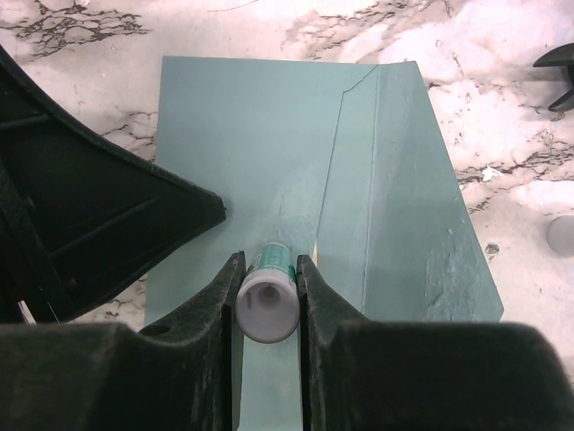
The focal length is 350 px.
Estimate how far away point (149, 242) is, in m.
0.142
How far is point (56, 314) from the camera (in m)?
0.109
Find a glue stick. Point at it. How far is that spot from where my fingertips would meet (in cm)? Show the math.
Where the fingertips would meet: at (275, 264), depth ≈ 14.9 cm
Glue stick: at (267, 300), depth ≈ 10.8 cm
Ahead = object depth − fingertip depth = 10.8 − 14.9 = -4.1 cm
Right of the fingertips ≈ -0.1 cm
Down from the fingertips ≈ 0.6 cm
Total distance = √(ahead² + right² + down²) = √((-4.1)² + (-0.1)² + 0.6²) = 4.1 cm
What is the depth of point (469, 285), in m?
0.174
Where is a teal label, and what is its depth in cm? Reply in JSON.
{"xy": [273, 256], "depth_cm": 13.5}
